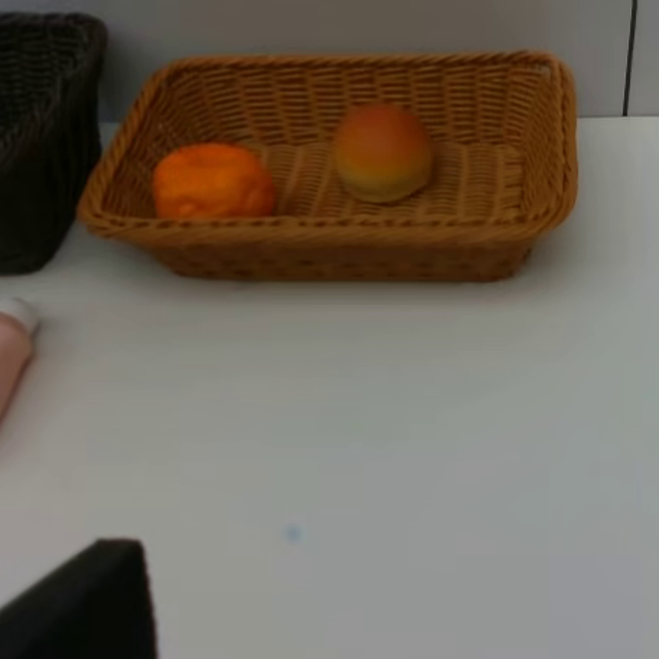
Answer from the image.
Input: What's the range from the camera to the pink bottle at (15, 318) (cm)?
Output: 50.6
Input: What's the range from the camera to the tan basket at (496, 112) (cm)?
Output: 61.9
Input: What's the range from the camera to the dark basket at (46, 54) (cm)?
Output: 61.6
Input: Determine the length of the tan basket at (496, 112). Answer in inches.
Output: 11.4
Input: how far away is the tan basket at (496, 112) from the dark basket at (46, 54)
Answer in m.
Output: 0.317
